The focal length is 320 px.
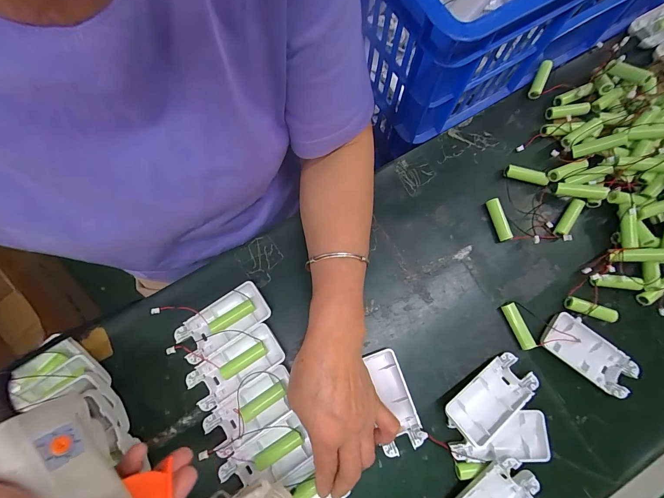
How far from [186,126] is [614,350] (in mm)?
451

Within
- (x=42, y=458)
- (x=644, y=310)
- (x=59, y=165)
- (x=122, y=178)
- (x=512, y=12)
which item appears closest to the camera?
(x=42, y=458)

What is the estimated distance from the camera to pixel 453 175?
1.269 ft

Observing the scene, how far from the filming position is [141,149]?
0.700 ft

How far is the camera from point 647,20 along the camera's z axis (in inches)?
16.80

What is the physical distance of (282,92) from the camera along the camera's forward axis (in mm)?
247

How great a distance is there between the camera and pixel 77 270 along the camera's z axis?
3.620 feet

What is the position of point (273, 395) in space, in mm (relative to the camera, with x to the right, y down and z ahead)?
(-57, 144, 312)

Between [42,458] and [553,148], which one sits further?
[553,148]

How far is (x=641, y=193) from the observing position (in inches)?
14.24

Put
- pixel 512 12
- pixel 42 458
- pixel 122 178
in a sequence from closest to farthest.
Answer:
pixel 42 458 → pixel 122 178 → pixel 512 12

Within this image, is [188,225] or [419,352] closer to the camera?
[188,225]

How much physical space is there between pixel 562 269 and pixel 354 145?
27.6 cm

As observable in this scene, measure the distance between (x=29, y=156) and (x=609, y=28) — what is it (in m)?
0.640

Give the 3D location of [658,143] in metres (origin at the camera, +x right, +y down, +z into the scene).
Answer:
(0.375, -0.122, 0.361)

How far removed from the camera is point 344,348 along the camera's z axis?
26.7 cm

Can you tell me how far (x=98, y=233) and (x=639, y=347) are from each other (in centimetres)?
54.4

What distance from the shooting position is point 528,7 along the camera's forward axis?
0.830 ft

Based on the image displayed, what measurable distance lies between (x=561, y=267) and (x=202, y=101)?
39.5cm

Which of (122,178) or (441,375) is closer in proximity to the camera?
(122,178)

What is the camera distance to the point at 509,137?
0.399 m

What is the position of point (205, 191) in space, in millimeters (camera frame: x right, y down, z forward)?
(-101, -46, 259)

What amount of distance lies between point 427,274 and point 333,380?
16.6 cm
